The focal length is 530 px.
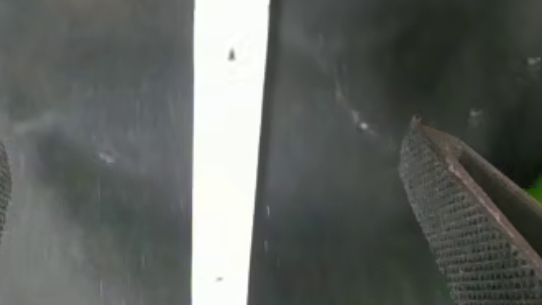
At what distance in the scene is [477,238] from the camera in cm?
10.0

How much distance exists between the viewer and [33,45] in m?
0.120

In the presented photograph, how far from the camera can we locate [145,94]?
12.9 centimetres

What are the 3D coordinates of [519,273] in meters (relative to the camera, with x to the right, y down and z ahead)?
(0.037, 0.018, 0.088)

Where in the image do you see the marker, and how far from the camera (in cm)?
(229, 120), 13.1 cm

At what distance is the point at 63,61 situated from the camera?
0.123 metres

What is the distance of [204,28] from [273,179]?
0.046 m

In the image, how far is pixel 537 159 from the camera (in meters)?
0.155

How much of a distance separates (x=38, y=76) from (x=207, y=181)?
0.166ft

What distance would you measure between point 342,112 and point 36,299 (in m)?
0.105

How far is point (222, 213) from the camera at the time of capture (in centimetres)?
14.3

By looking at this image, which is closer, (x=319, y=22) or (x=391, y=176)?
(x=319, y=22)

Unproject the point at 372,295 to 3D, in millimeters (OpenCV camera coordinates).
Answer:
(29, 43, 167)

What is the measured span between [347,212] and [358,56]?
0.044 meters

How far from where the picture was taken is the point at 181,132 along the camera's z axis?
0.444 ft

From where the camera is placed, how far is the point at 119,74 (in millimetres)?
126
